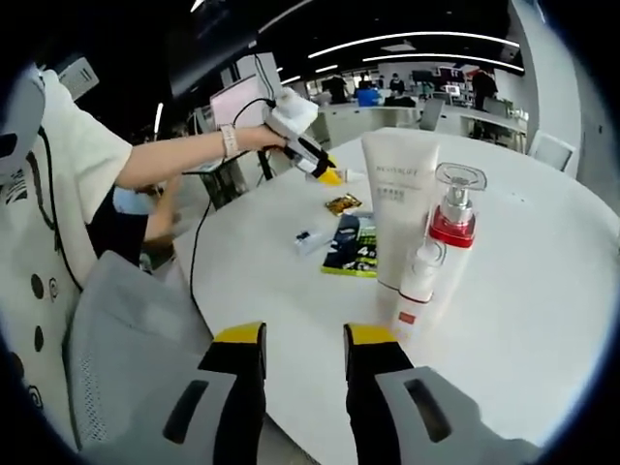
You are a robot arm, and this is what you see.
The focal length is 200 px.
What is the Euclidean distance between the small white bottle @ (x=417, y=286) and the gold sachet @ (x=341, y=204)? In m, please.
The distance from the small white bottle @ (x=417, y=286) to the gold sachet @ (x=341, y=204) is 0.311m.
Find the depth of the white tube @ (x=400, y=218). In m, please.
The range from the camera to the white tube @ (x=400, y=218) is 0.153m.
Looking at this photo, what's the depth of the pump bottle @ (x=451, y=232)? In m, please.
Along the camera's viewing axis, the pump bottle @ (x=451, y=232) is 0.118m out.
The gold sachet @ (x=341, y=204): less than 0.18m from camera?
nope
